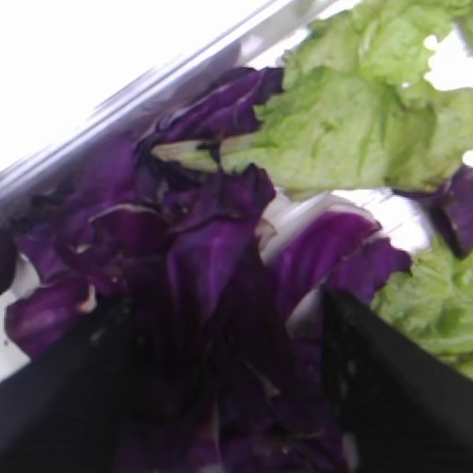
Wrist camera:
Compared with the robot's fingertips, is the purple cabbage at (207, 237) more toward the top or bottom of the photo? Top.
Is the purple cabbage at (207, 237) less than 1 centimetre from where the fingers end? No.
